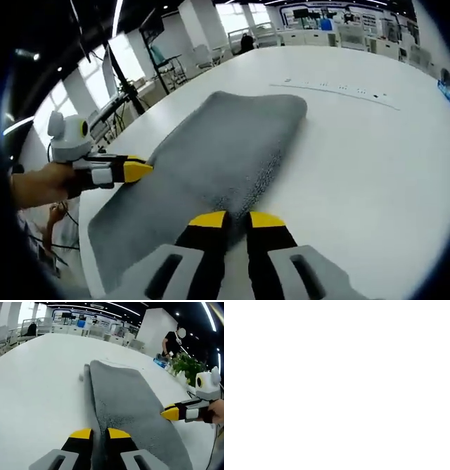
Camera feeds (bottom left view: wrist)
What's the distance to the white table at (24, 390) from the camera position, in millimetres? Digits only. 117
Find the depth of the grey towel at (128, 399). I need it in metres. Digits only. 0.169
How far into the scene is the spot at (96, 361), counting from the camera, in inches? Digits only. 8.9
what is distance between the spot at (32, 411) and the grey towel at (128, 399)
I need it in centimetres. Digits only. 16.8
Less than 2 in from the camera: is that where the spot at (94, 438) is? no
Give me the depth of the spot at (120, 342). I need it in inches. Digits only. 98.2
